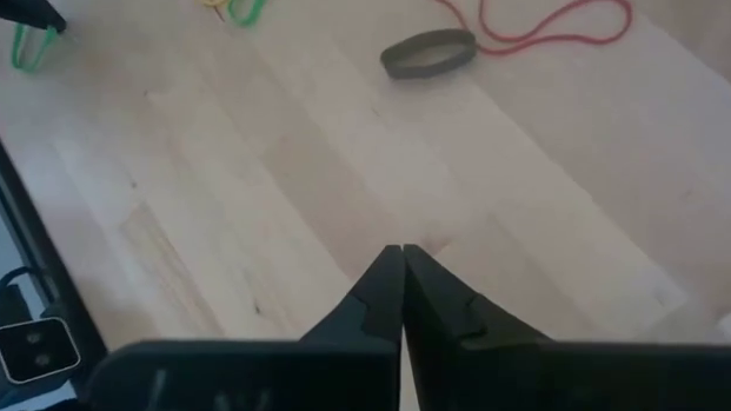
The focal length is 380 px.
More than 110mm between the camera and point [380, 302]? (Y/N) -> N
Depth to point [14, 396], please. -> 244mm
Can you tell if point [497, 50] is more than 110mm away from the camera? (Y/N) -> Y
Give me the difference in range between point [77, 83] and point [690, 386], the first being farther. -> 296mm
